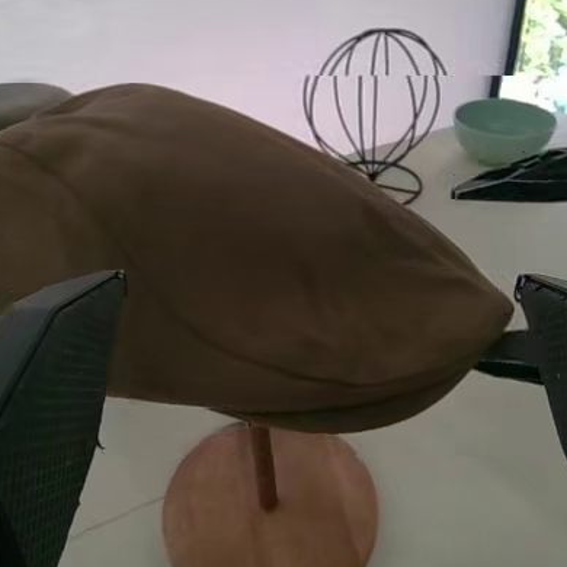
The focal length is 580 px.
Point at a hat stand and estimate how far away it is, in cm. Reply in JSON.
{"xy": [269, 515], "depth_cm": 36.8}
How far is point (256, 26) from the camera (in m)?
0.74
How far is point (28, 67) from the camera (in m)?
0.67
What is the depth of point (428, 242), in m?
0.20
